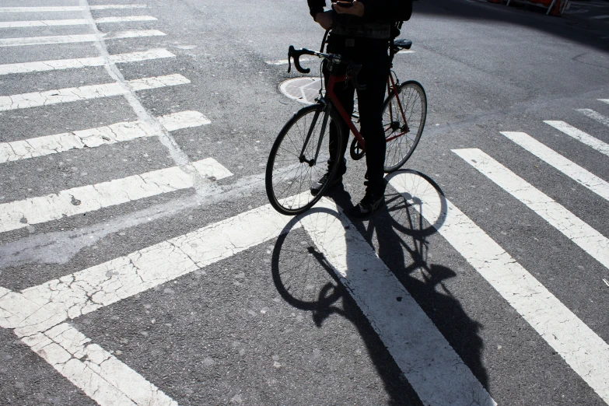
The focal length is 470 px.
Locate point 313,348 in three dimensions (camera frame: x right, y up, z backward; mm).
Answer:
(55, -940, -3070)

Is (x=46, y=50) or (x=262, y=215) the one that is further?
(x=46, y=50)

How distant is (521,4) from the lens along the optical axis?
1955cm

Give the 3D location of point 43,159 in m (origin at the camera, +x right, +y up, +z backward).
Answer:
(-2.60, 0.43, -4.73)

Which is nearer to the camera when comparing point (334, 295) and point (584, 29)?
point (334, 295)

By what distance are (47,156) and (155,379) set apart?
3.07 metres

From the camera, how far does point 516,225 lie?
4605mm

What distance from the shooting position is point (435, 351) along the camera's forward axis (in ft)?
10.3

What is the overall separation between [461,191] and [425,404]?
2800 millimetres

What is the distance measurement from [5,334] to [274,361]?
1.67 m

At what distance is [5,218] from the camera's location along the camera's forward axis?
390cm

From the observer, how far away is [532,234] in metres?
4.51

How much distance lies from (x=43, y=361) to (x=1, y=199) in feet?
6.54

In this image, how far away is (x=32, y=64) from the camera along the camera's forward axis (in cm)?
696

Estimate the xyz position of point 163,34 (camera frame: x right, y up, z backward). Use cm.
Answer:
(-266, 318, -895)

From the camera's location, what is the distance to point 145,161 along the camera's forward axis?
4.91 metres

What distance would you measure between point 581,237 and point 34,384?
184 inches

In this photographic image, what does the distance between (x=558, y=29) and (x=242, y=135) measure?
46.4 feet

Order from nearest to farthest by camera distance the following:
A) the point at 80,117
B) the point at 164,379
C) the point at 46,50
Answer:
1. the point at 164,379
2. the point at 80,117
3. the point at 46,50

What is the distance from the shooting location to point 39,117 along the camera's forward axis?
18.2 ft

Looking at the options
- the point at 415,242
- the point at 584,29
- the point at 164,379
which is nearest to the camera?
the point at 164,379

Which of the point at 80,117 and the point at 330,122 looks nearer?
the point at 330,122

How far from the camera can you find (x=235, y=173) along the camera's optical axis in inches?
192
